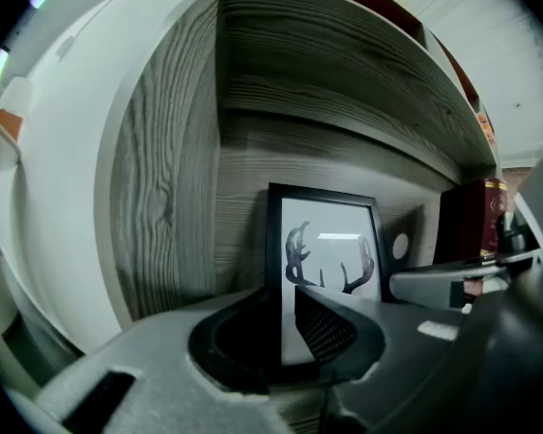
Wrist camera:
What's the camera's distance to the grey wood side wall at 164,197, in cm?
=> 6.5 cm
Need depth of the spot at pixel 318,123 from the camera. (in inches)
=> 6.4 in
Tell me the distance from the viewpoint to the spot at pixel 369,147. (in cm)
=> 17.9 cm
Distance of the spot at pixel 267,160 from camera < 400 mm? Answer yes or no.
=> yes
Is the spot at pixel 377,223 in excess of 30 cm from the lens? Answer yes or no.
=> no
